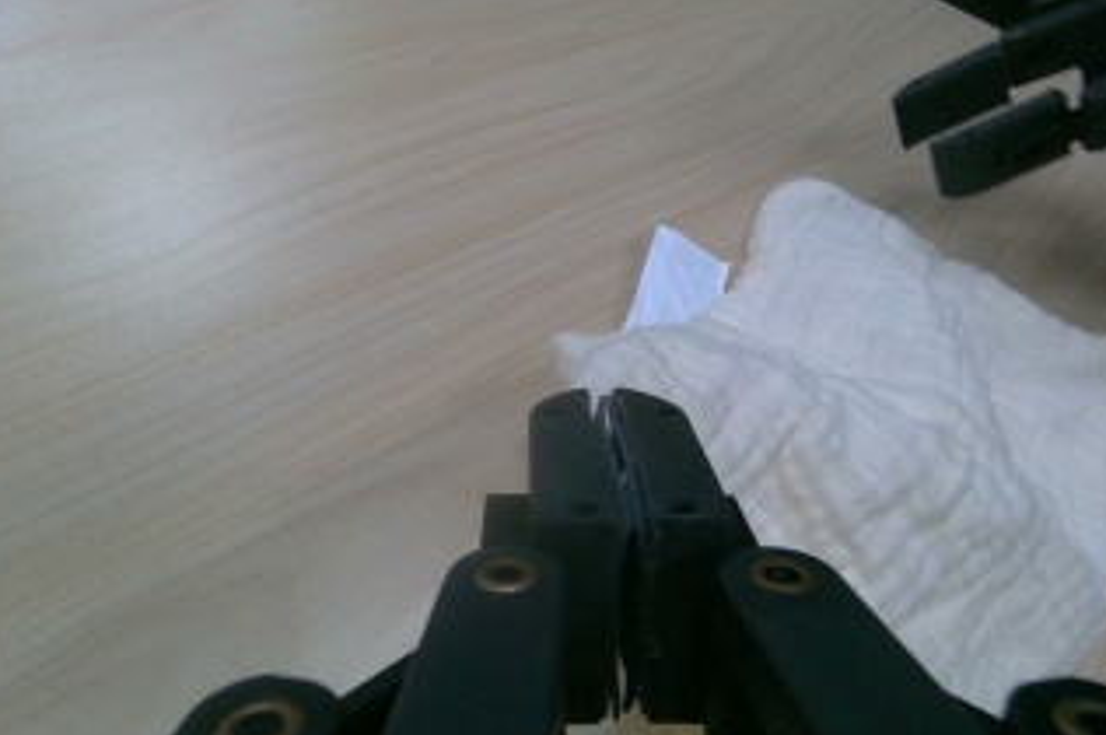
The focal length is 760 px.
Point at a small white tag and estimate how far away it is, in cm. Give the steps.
Location: (680, 274)
Endpoints: (643, 275), (716, 298)
Apparent size = √((716 - 643)² + (298 - 275)²) = 77 px
True size ≈ 2.6 cm
Depth = focal length × true size / apparent size = 760 × 2.6 / 77 = 25.7 cm
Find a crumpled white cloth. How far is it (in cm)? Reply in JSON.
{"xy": [908, 386], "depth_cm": 22.9}
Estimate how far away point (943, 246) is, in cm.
30.6
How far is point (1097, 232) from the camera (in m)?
0.338
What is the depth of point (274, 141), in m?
0.266
